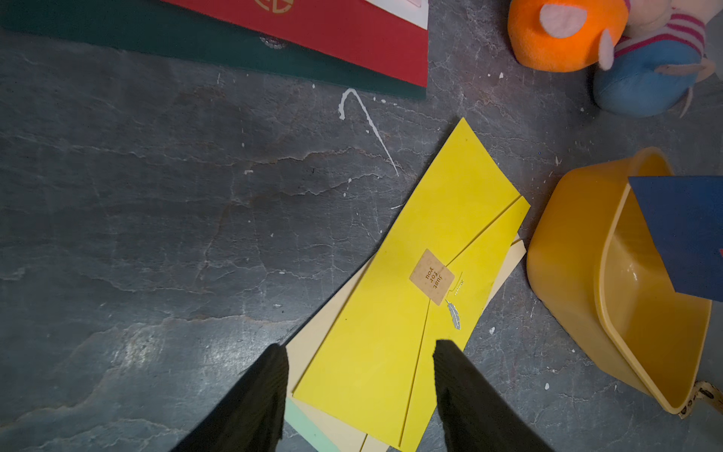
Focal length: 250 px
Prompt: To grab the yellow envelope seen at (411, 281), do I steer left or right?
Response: right

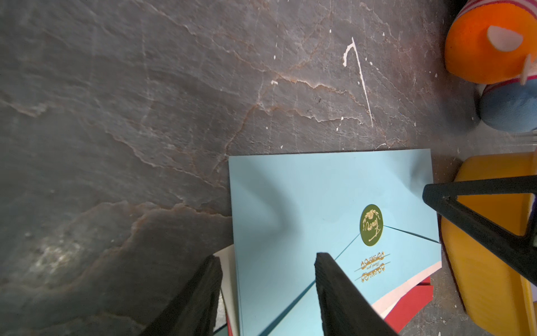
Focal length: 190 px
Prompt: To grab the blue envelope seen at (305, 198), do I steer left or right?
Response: right

